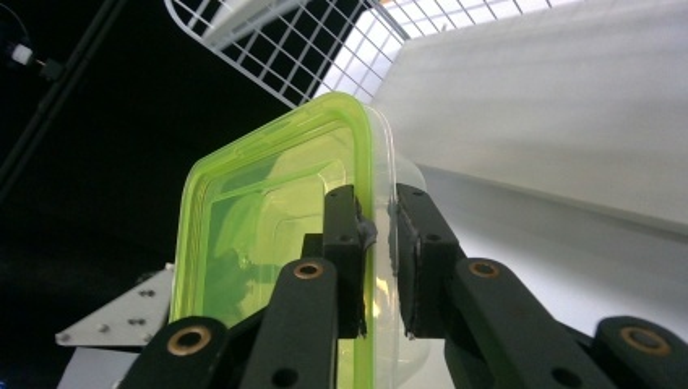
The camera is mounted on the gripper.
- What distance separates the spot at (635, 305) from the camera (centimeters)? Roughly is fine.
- Approximately 17 cm.
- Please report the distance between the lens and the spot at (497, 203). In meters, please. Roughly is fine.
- About 0.25 m from the camera.
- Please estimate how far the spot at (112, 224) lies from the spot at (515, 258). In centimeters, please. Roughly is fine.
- 119 cm or so.
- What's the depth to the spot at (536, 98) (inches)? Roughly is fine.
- Somewhere near 10 in.
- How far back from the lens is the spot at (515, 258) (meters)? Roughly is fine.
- I'd say 0.23 m.
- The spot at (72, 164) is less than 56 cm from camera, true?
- No
